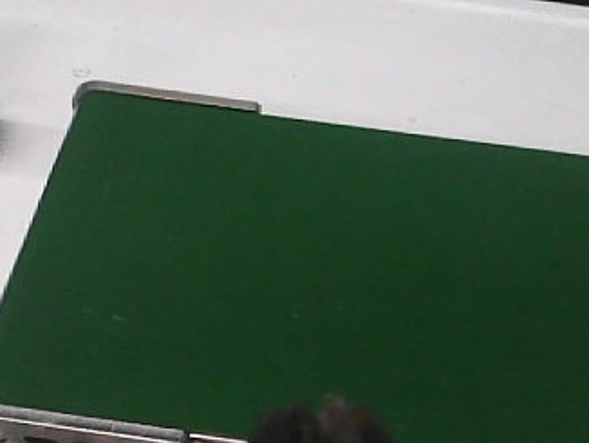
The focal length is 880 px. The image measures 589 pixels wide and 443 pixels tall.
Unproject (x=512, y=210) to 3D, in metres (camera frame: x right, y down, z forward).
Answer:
(0.088, -0.004, 0.356)

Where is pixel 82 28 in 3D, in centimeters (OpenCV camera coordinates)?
(-12.0, -10.9, 51.2)

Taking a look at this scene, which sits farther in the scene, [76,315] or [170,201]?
[170,201]

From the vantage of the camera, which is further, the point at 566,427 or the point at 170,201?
the point at 170,201

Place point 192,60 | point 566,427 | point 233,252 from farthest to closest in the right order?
point 192,60 > point 233,252 > point 566,427

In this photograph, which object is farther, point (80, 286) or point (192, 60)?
point (192, 60)

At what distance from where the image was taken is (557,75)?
51.1cm

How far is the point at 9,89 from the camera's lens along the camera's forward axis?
18.86 inches

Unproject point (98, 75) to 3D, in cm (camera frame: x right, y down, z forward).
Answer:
(-10.6, -7.9, 48.9)

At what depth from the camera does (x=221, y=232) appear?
1.124ft

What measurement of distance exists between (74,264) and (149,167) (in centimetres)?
5.4

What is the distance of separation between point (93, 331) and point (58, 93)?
20.7cm

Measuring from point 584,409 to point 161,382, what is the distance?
0.476 ft

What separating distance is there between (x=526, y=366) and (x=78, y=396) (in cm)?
15.5

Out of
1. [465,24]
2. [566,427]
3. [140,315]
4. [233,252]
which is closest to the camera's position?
[566,427]

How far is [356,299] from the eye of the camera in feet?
1.069

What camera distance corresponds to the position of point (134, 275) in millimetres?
328

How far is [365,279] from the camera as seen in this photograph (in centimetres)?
33.2

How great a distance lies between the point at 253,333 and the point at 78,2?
11.43 inches

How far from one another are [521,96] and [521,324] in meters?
0.211

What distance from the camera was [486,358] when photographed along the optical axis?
312 millimetres

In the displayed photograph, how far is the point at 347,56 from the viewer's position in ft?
1.675

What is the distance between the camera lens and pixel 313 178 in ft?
1.187
